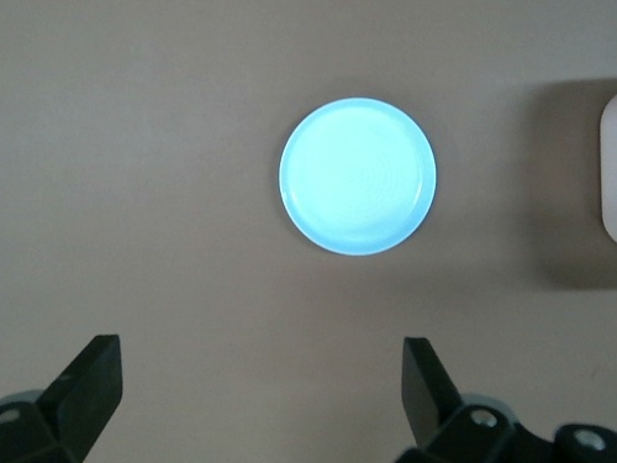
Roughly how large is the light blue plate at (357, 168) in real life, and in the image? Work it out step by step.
Real span ≈ 18.8 cm
Edge pixels: (357, 98), (357, 254)
Apparent span = 254 - 98 = 156 px
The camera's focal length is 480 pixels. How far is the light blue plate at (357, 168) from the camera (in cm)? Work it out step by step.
Depth = focal length × real span / apparent span = 480 × 18.8 / 156 = 57.8 cm
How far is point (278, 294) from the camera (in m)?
0.595
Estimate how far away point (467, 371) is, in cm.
59.5
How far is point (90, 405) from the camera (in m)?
0.129
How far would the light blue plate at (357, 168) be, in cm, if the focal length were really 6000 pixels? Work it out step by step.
Depth = focal length × real span / apparent span = 6000 × 18.8 / 156 = 723.1 cm
